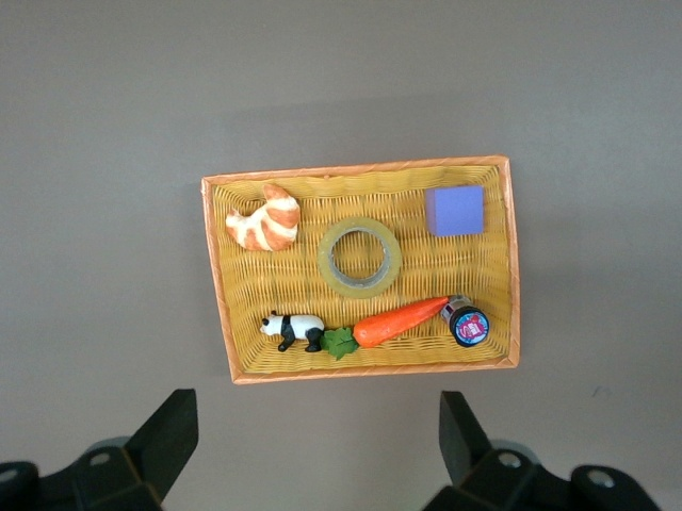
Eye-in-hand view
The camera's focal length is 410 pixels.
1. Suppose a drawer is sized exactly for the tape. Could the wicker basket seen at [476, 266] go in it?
no
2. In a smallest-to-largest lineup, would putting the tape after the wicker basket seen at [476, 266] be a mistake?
yes
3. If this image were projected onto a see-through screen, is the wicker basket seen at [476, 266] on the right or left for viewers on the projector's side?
right
